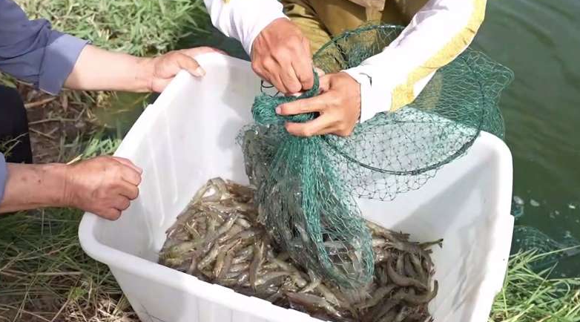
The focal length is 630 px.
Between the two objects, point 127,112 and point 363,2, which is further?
point 127,112

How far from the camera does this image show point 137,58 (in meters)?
2.70

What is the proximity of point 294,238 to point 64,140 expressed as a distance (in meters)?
1.54

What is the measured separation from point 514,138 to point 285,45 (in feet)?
7.80

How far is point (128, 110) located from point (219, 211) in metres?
1.18

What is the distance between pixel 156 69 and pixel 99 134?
0.81 m

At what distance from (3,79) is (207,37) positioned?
1.33m

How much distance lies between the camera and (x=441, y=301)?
8.05ft

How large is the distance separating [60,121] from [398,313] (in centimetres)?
210

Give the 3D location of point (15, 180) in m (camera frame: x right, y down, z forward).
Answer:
(-0.89, 0.06, 2.00)

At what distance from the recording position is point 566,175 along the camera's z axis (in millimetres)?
3821

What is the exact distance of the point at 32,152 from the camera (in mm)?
3095

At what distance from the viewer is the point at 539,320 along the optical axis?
2.60m

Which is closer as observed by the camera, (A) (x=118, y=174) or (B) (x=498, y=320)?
(A) (x=118, y=174)

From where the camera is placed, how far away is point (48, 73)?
262cm

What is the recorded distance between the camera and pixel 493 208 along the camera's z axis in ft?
7.31

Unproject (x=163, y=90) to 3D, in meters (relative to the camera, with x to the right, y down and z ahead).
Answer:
(-0.53, -0.29, 2.58)

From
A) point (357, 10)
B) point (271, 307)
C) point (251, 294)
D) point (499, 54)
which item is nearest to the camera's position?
point (271, 307)

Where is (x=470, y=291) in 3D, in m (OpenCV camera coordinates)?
(0.58, 0.42, 2.08)

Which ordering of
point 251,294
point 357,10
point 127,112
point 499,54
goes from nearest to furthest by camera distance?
point 251,294, point 357,10, point 127,112, point 499,54

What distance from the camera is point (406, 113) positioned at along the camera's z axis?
8.32ft

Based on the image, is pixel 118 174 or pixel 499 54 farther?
pixel 499 54

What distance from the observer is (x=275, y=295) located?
250 centimetres
